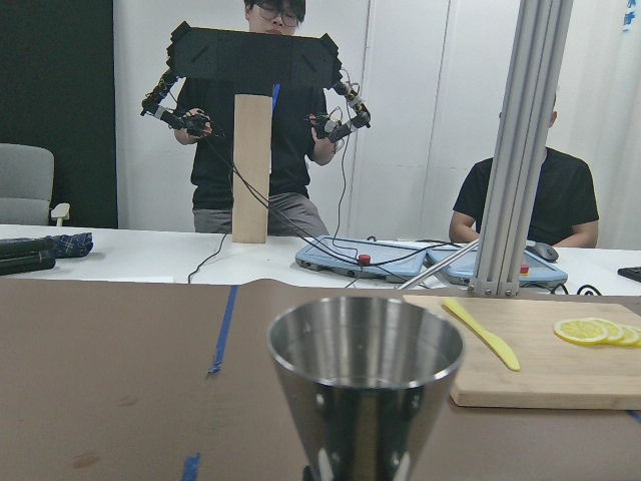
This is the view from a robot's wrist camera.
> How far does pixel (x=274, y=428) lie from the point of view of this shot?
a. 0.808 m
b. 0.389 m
b
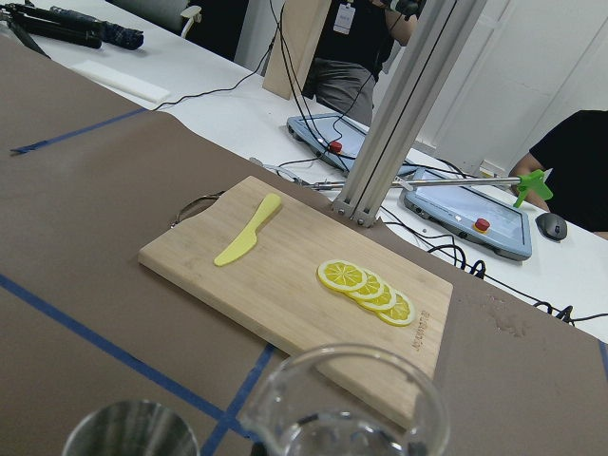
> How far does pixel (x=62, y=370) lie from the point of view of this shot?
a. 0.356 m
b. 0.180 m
a
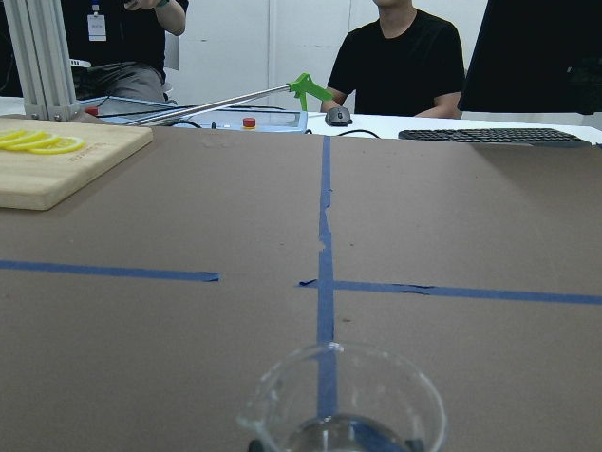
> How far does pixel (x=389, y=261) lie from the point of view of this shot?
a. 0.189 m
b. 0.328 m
b
